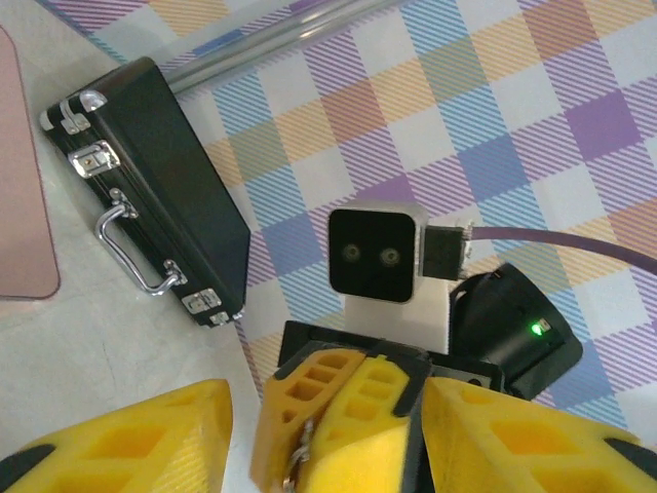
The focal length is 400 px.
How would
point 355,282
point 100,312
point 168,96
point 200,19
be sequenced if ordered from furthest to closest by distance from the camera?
point 200,19, point 168,96, point 100,312, point 355,282

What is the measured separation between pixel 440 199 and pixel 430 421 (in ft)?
1.992

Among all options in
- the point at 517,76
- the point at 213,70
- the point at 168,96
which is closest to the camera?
the point at 168,96

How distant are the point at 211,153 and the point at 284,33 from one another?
0.780 ft

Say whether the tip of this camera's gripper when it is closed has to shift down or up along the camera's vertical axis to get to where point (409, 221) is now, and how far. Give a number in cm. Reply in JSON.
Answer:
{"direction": "up", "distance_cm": 4.6}

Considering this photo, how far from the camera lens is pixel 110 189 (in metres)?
0.392

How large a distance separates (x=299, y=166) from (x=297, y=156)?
0.72 inches

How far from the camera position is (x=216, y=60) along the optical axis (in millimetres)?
685

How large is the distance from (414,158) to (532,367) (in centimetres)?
48.9

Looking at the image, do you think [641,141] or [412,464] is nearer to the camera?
[412,464]

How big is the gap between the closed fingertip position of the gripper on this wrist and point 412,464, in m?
0.049

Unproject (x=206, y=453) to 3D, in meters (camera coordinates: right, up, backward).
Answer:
(-0.022, -0.039, -0.076)

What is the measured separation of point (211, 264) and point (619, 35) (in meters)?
0.709

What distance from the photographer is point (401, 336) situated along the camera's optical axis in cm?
19.7

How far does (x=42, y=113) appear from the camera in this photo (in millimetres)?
358

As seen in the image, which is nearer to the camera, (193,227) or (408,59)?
(193,227)

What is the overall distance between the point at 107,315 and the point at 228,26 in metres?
0.497

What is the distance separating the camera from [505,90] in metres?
0.649

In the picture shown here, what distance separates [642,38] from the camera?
2.039 feet

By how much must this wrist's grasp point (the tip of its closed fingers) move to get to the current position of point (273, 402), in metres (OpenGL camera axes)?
(-0.016, -0.013, -0.032)

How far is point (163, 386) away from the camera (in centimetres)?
40.6

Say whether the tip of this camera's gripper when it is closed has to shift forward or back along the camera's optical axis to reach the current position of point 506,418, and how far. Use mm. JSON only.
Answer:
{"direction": "back", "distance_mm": 22}

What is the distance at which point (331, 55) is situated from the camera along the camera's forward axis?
68.8 cm

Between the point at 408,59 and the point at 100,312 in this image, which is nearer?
the point at 100,312

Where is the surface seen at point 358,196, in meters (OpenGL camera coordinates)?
(0.061, 0.086, -0.679)

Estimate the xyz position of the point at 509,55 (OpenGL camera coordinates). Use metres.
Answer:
(0.304, 0.312, -0.649)

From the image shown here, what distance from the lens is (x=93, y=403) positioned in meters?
0.314
